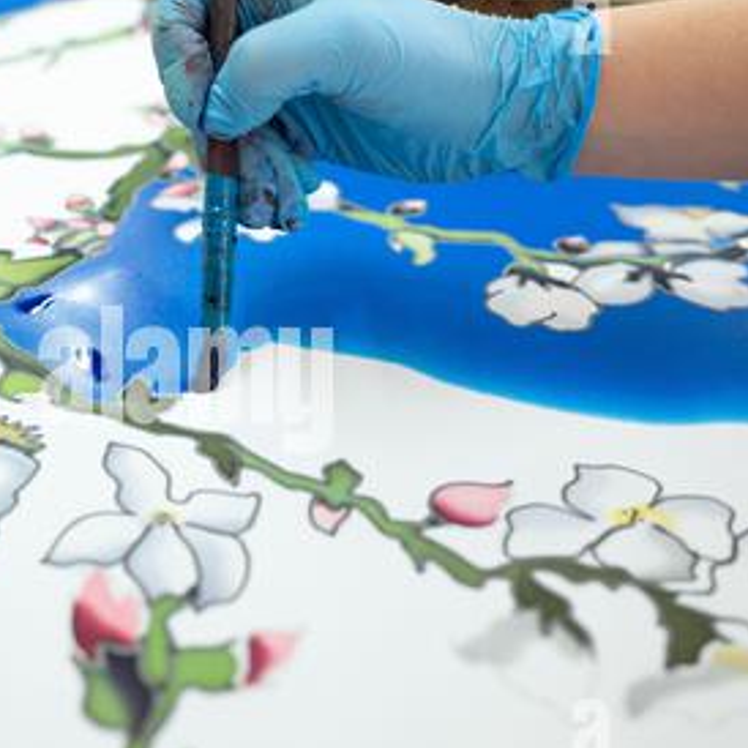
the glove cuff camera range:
59.1 centimetres
